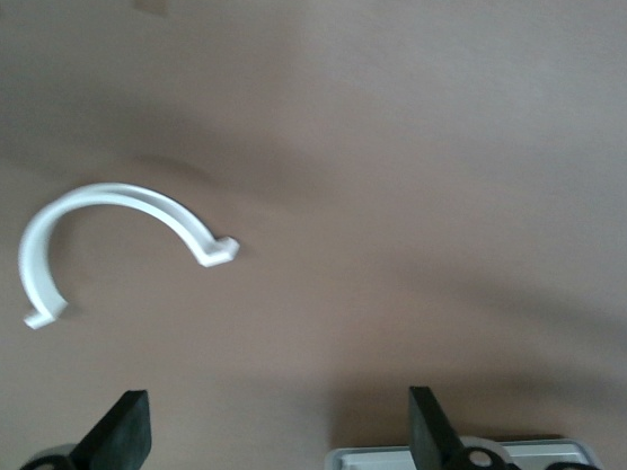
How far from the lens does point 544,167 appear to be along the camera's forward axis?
13.44 inches

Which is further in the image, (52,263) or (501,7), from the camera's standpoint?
(52,263)

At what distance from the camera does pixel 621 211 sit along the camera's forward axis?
1.178ft

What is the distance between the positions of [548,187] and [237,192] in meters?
0.249

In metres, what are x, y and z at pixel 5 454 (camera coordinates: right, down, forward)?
(-0.347, 0.248, 0.486)

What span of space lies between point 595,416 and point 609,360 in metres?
0.078

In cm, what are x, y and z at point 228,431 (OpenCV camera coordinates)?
(-9.2, 21.3, 47.2)

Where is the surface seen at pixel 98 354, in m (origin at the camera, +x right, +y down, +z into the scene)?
(-0.210, 0.117, 0.423)

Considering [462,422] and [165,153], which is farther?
[462,422]

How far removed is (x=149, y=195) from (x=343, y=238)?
6.34 inches

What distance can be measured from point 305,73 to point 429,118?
97mm

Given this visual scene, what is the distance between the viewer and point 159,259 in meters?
0.376

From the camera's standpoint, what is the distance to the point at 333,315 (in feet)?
1.323

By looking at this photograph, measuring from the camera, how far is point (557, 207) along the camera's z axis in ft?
1.171

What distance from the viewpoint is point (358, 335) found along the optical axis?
414 millimetres

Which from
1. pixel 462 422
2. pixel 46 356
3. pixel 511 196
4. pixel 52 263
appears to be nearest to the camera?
pixel 511 196

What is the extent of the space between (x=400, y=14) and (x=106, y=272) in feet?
1.034

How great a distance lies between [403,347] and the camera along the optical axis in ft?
1.381

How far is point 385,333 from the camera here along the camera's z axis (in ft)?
1.355

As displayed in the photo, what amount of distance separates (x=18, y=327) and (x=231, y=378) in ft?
0.679

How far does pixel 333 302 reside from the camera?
0.397 meters

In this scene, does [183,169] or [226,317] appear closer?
[183,169]

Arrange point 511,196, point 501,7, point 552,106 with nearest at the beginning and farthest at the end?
point 501,7 < point 552,106 < point 511,196
